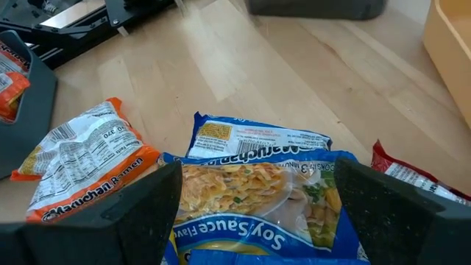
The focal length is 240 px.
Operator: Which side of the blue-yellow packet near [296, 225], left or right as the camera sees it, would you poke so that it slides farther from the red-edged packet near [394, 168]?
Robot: Right
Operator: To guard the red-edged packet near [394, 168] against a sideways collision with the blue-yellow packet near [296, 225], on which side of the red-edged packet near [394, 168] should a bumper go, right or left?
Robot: Left
